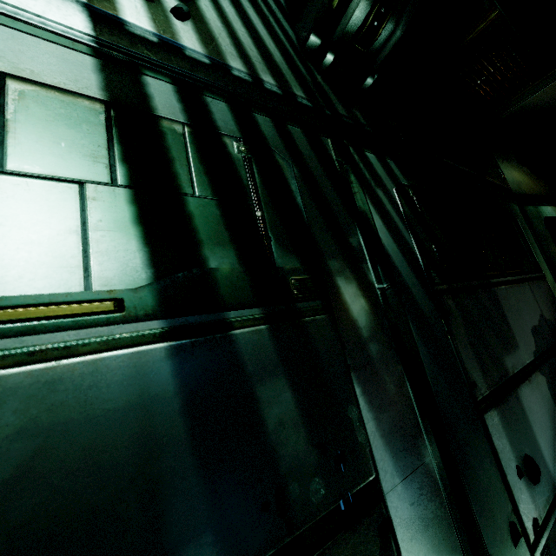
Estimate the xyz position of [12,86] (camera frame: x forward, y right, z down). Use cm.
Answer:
(82, -78, -56)

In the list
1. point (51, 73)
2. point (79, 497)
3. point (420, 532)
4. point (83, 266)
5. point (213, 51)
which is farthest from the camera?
point (213, 51)

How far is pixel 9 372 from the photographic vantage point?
611mm

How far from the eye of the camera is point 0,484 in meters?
0.55

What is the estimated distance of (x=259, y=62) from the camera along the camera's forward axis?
1553 mm

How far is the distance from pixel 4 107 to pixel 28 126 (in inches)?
2.8

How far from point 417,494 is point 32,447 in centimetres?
133

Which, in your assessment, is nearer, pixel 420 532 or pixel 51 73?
pixel 51 73

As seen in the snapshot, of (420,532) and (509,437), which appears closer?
(420,532)

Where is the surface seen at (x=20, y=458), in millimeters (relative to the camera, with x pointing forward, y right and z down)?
(578, -536, 375)

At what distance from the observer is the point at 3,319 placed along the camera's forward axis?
2.08ft

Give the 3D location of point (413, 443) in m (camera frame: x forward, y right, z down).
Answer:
(1.22, 0.60, 0.73)

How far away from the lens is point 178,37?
4.16 ft

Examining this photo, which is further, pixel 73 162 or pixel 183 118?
pixel 183 118

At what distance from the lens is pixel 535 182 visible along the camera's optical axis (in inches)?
172

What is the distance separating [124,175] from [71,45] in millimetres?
520

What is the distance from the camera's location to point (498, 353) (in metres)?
1.94

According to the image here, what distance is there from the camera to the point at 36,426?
60 centimetres

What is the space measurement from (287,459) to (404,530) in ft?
1.97

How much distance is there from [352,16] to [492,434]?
2627 millimetres

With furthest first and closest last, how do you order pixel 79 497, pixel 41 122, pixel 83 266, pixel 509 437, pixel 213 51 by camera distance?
pixel 509 437
pixel 213 51
pixel 41 122
pixel 83 266
pixel 79 497

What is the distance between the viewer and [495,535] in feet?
4.30

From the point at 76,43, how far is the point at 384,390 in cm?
179
